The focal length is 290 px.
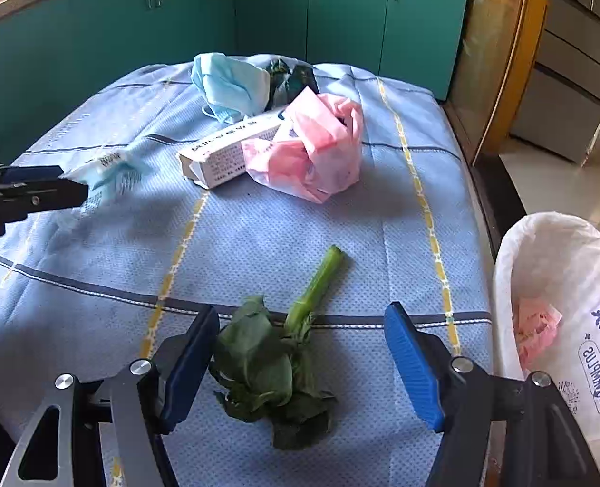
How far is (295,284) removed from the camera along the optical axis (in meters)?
0.158

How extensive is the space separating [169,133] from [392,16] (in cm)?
152.7

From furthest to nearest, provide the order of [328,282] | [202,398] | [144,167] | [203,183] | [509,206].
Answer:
[509,206]
[144,167]
[203,183]
[328,282]
[202,398]

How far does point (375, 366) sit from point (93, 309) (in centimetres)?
16.0

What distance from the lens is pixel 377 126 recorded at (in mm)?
269

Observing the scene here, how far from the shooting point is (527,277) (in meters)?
0.261

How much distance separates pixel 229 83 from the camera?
222mm

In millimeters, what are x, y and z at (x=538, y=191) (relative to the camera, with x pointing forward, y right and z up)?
(1035, 1137, 235)

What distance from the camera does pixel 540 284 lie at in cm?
26.8

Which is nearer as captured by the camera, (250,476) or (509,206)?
(250,476)

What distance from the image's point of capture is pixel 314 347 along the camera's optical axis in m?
0.136

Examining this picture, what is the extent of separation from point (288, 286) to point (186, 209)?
0.308 ft

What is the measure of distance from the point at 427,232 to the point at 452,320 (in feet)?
0.213

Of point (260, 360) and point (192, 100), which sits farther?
point (192, 100)

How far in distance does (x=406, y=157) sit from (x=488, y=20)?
1.308 m

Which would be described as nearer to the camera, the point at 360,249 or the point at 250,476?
the point at 250,476

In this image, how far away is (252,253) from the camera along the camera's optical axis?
0.170 meters

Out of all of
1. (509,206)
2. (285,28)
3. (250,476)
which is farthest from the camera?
(285,28)

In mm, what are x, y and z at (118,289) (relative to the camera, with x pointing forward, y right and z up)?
(150, -109, -28)

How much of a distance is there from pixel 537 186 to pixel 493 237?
23.98 inches

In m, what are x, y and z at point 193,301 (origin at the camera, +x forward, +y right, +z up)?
(0.148, -0.057, -0.032)

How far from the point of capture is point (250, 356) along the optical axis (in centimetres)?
10.3

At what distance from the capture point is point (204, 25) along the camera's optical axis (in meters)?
1.061
